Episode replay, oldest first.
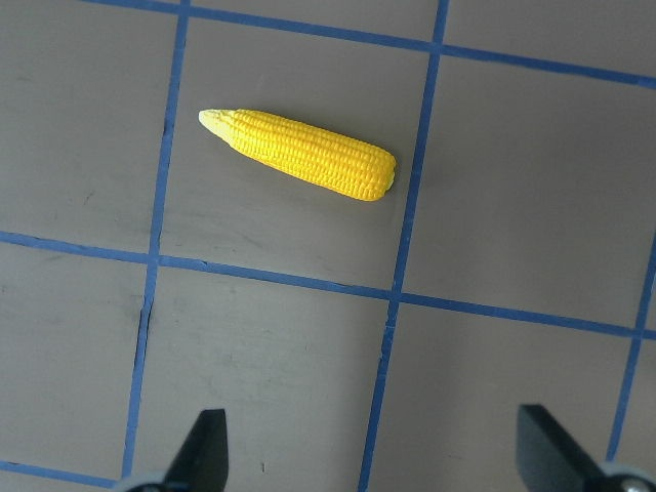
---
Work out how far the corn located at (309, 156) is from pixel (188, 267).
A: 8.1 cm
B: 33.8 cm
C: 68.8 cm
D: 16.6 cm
D
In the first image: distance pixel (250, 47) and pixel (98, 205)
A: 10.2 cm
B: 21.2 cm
B
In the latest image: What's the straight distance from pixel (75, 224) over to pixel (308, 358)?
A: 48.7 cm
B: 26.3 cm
B
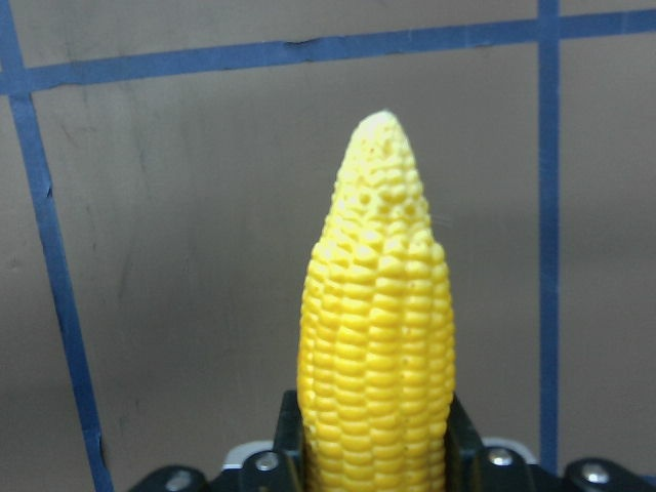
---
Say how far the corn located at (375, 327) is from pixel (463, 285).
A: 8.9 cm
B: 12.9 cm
B
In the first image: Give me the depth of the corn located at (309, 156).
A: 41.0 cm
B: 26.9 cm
A
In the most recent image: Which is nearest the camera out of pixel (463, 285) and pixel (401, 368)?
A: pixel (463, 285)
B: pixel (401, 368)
B
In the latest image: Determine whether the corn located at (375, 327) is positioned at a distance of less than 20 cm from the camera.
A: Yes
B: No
A
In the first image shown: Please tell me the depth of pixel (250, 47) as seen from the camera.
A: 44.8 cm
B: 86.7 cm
A
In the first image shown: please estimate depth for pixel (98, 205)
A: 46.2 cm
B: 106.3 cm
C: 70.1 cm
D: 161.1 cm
A
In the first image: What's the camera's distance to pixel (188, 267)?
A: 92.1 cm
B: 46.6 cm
B
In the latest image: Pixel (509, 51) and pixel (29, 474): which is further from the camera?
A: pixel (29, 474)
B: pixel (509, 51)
A
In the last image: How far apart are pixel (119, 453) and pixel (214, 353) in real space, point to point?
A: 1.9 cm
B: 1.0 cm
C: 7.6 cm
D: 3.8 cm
C
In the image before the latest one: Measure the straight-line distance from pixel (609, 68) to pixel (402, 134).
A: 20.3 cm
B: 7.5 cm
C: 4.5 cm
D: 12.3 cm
A
